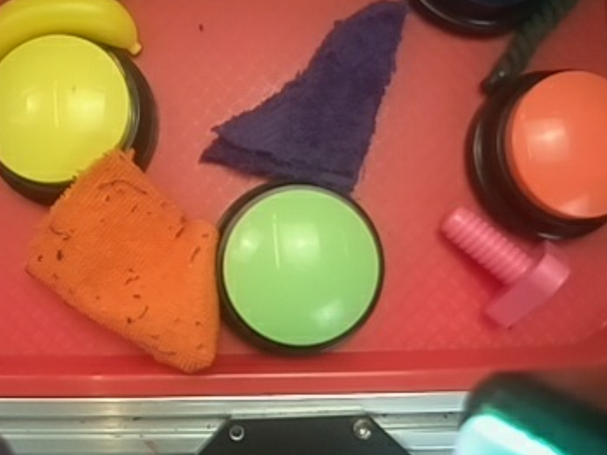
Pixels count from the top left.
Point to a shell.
I don't see any shell in this image.
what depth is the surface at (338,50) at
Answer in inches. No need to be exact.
Roughly 11 inches.
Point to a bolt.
(506,268)
